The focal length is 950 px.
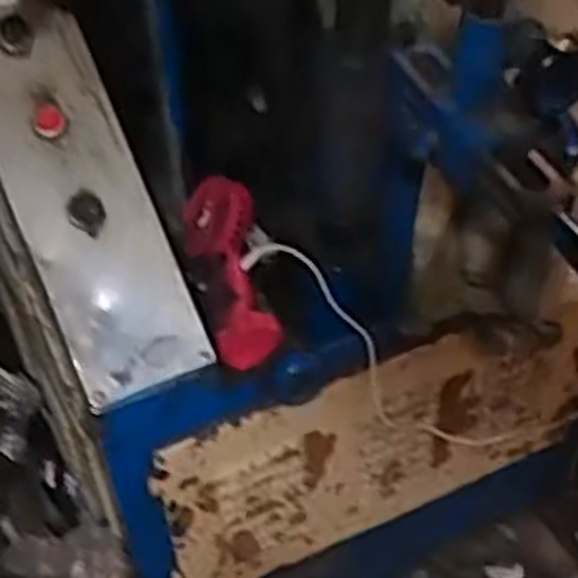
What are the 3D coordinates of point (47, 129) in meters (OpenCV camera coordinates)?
(-0.226, -0.148, 0.893)

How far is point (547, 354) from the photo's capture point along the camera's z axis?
115.3 cm

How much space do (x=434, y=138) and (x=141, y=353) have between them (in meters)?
0.330

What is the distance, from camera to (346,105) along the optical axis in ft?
3.275

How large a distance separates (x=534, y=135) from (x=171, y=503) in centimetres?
51.9

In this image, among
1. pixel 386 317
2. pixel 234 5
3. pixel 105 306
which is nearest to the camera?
pixel 105 306

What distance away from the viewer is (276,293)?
3.313ft

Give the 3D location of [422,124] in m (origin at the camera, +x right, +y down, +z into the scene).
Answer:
(0.101, -0.124, 0.756)

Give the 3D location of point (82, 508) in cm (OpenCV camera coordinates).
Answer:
(-24.9, 26.4, 111.3)

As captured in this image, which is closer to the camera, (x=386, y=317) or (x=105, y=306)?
(x=105, y=306)

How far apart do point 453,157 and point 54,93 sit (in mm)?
382

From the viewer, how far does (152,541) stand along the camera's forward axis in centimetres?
103.8

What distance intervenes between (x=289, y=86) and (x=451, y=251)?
30.5cm

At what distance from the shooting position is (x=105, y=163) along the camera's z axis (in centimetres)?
91.0

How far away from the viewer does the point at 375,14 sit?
34.21 inches

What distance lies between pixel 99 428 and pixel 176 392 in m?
0.083

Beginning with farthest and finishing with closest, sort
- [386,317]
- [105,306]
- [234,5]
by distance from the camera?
[234,5] > [386,317] > [105,306]

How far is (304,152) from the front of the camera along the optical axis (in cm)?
111.4

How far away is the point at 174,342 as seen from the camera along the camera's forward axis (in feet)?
2.949

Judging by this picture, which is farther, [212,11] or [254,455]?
[212,11]

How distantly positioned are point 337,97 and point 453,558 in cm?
75.0

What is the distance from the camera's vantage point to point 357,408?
40.57 inches

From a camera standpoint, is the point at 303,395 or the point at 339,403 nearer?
the point at 303,395
